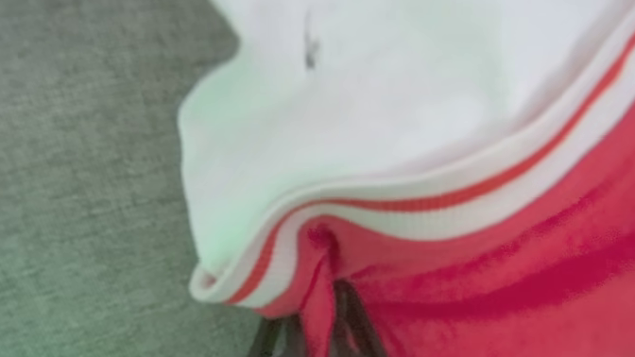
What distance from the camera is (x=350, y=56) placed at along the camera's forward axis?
80mm

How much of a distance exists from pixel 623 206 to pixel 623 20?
3.5 cm

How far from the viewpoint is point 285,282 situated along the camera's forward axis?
0.07 metres

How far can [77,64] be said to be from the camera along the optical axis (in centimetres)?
8.1

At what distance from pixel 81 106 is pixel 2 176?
0.02 meters

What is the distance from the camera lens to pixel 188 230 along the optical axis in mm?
83

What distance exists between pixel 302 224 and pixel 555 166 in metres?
0.05

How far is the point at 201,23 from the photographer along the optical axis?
83 millimetres

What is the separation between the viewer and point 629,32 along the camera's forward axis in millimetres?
82

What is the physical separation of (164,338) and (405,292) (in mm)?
46

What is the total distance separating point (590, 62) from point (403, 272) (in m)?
0.05

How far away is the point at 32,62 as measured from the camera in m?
0.08

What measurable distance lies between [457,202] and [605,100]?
3.3 cm

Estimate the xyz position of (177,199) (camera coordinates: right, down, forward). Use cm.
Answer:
(-2.5, 0.4, 8.3)

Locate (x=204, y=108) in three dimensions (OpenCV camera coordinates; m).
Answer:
(-0.019, -0.012, 0.082)

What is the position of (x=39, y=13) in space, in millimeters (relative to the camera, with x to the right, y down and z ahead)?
(-47, -28, 81)

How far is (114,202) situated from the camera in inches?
3.23

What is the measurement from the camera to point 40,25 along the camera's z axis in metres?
0.08
